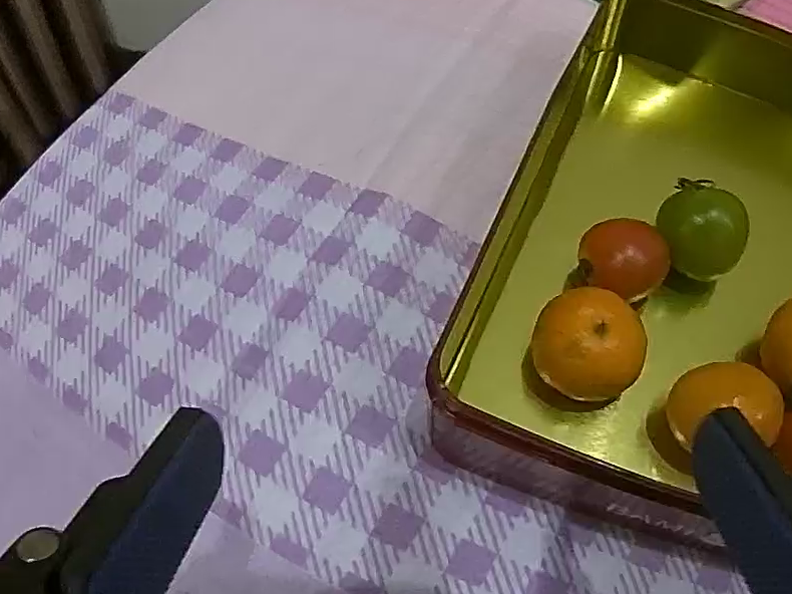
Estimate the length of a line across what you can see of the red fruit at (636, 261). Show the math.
Physical size ~ 3.4 cm
Opposite edges: (582, 239), (667, 274)
Size in the image = sqrt((667 - 582)**2 + (274 - 239)**2) = 92 px
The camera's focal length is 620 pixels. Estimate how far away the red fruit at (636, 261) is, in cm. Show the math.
Depth = focal length * physical size / size in the image = 620 * 3.4 / 92 = 22.9 cm
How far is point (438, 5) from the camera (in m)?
0.340
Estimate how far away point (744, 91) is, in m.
0.302
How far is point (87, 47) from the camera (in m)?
0.922
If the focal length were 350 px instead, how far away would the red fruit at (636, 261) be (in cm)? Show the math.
Depth = focal length * physical size / size in the image = 350 * 3.4 / 92 = 12.9 cm
